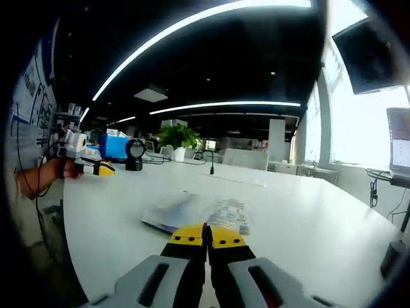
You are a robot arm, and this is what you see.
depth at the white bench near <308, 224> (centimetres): 18.0
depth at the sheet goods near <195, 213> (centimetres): 21.1
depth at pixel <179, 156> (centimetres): 110.6
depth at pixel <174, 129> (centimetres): 103.4
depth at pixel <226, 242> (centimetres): 7.6
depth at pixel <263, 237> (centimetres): 16.1
